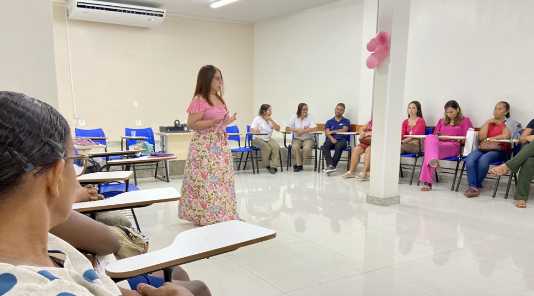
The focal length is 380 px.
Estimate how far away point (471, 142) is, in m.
5.141
